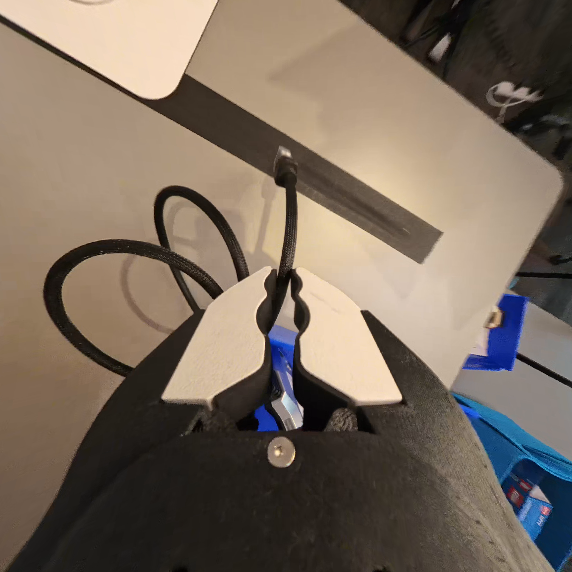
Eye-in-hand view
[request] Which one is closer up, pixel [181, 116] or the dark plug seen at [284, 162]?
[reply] The dark plug seen at [284, 162].
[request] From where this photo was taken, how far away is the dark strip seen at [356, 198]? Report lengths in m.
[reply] 0.279 m.
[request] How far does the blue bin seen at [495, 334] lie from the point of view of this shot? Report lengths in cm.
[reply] 70.8 cm.
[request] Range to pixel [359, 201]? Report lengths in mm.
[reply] 280 mm.
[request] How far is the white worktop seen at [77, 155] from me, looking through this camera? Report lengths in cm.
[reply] 23.7 cm.
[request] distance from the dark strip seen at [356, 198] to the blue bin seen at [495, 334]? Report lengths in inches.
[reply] 28.7 in.
